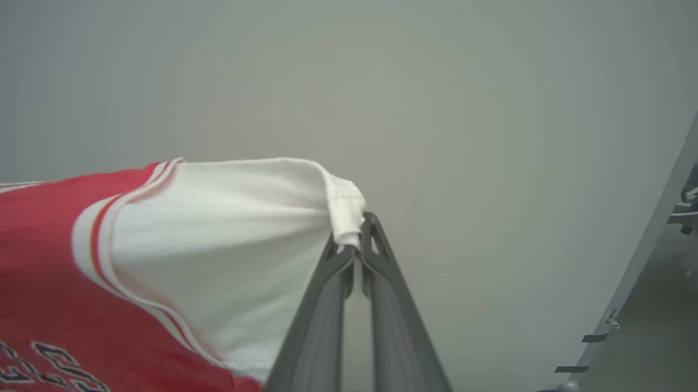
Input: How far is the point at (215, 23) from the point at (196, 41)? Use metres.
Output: Roughly 0.033 metres
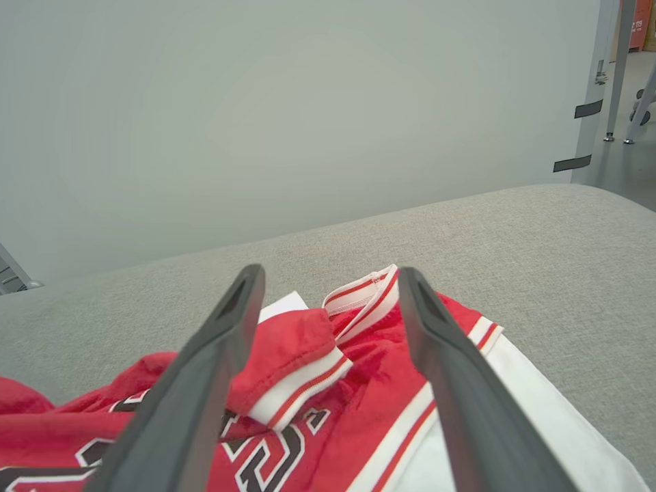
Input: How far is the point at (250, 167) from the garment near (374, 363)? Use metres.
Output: Roughly 0.474 metres
